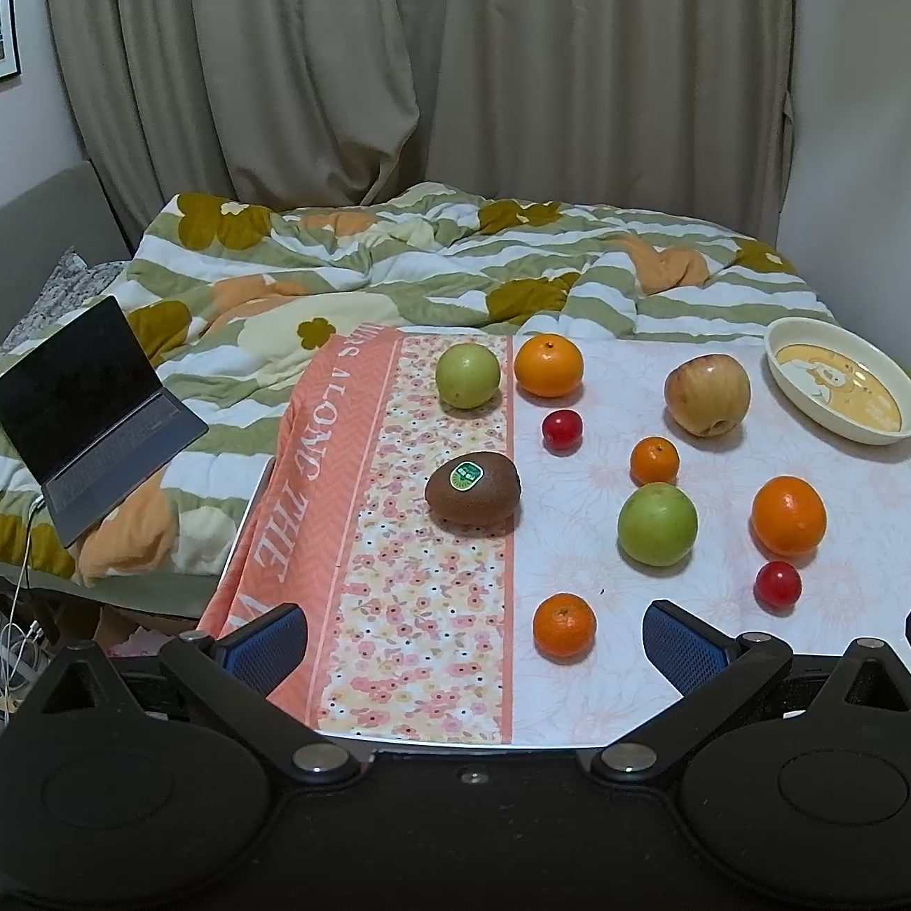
**To get the green fruit seen at (x=656, y=517) out of the picture by the shortest sideways route, do I slide it right or left?
A) left
B) right**
B

**To separate the green fruit seen at (x=656, y=517) from the kiwi by inserting the gripper between them, on which side of the green fruit seen at (x=656, y=517) does it enter in the image, left or right?
A) left
B) right**
A

**Suppose a half-photo thumbnail must exclude the part of the cream plate seen at (x=839, y=378). Which half, right or left, should it show?
A) right
B) left**
B

**After the red tomato seen at (x=776, y=583) and the kiwi trade places, the red tomato seen at (x=776, y=583) ends up on which side of where it started in the image, right or left?
A) right
B) left**
B

